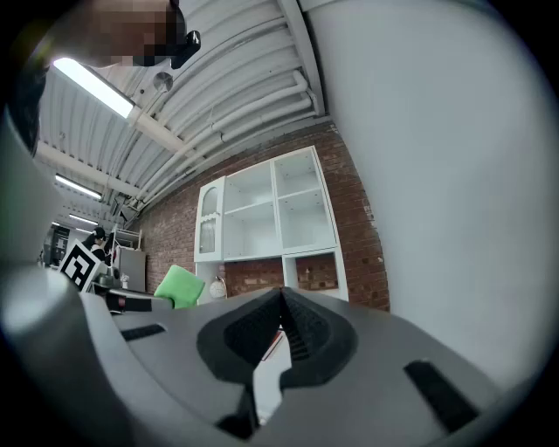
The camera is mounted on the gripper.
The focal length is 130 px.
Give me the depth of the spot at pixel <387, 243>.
about 0.674 meters
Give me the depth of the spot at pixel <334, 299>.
about 0.081 meters
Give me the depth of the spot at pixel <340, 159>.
about 1.047 meters
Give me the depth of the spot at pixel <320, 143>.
about 1.167 meters
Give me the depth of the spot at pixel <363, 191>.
about 0.905 meters
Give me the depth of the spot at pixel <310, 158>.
about 0.882 meters
